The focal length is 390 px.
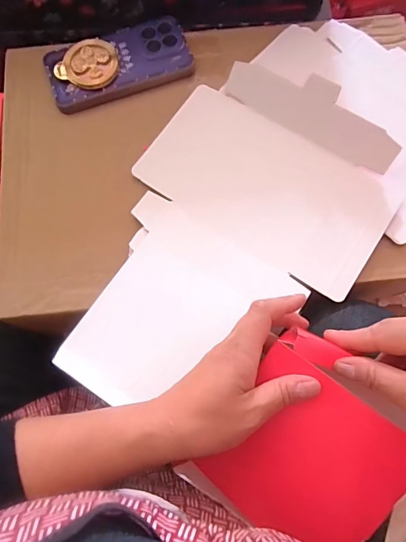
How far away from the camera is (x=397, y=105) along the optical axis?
40.2 cm

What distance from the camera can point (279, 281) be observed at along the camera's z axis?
0.357 meters

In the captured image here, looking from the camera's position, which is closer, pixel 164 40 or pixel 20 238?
pixel 20 238

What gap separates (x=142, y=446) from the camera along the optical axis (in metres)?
0.248

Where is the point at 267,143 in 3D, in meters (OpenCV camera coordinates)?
(0.066, -0.131, 0.400)

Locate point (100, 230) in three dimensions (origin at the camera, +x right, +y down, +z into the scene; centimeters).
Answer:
(-10.0, -4.0, 38.2)

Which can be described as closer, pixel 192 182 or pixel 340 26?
pixel 192 182

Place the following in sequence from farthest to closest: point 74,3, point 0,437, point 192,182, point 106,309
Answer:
point 74,3
point 192,182
point 106,309
point 0,437

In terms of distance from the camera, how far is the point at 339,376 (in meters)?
0.277

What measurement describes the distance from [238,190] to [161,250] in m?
0.099

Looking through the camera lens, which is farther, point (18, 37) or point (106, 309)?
point (18, 37)

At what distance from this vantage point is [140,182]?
1.287 ft

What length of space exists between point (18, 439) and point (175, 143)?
11.49 inches

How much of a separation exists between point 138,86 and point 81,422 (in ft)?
1.089

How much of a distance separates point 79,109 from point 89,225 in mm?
127

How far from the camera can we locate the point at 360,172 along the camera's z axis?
1.250 feet

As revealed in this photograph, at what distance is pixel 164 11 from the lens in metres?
0.441

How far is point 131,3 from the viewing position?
431 millimetres

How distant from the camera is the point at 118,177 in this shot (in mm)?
393

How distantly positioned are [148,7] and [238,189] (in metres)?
0.238

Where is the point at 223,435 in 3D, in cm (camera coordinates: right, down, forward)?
(1.3, 10.5, 25.1)

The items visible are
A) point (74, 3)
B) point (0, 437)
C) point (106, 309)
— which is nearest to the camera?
point (0, 437)

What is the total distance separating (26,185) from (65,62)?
0.138 m
